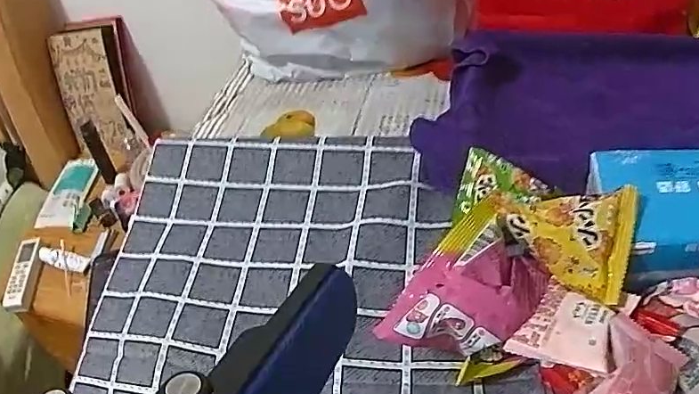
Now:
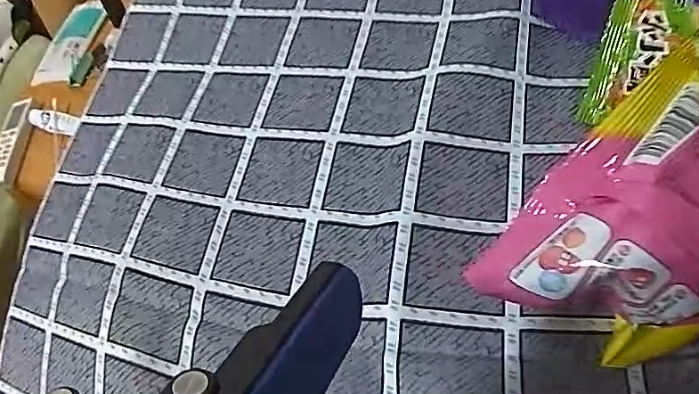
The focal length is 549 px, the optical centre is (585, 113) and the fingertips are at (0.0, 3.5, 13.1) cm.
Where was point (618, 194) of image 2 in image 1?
[445, 281]
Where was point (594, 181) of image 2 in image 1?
[435, 277]
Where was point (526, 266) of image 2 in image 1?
[401, 321]
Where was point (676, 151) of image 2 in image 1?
[476, 257]
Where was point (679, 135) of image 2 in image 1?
[479, 249]
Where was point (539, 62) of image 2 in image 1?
[424, 213]
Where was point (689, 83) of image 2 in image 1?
[491, 220]
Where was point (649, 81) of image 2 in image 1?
[469, 220]
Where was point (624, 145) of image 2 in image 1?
[453, 257]
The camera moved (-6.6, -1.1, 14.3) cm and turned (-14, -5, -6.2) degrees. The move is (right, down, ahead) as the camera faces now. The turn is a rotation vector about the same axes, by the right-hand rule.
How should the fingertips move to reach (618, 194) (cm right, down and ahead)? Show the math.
In image 1: (445, 281)
Lens distortion: too large to triangulate
Estimated depth ≈ 15.5 cm
Right of the camera = (x − centre x) × depth ÷ focal length = (618 − 585) × 15.5 ÷ 549 = 0.9 cm
Down from the camera = (y − centre y) × depth ÷ focal length = (194 − 113) × 15.5 ÷ 549 = 2.3 cm
Offset = (right, down, depth) − fingertips = (0.9, 2.3, 15.5) − (0.0, 3.5, 13.1) = (0.9, -1.2, 2.4) cm
Between the fingers? no
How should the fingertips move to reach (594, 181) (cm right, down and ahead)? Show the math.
In image 1: (435, 277)
Lens distortion: too large to triangulate
Estimated depth ≈ 16.1 cm
Right of the camera = (x − centre x) × depth ÷ focal length = (594 − 585) × 16.1 ÷ 549 = 0.3 cm
Down from the camera = (y − centre y) × depth ÷ focal length = (181 − 113) × 16.1 ÷ 549 = 2.0 cm
Offset = (right, down, depth) − fingertips = (0.3, 2.0, 16.1) − (0.0, 3.5, 13.1) = (0.3, -1.5, 3.0) cm
Between the fingers? no
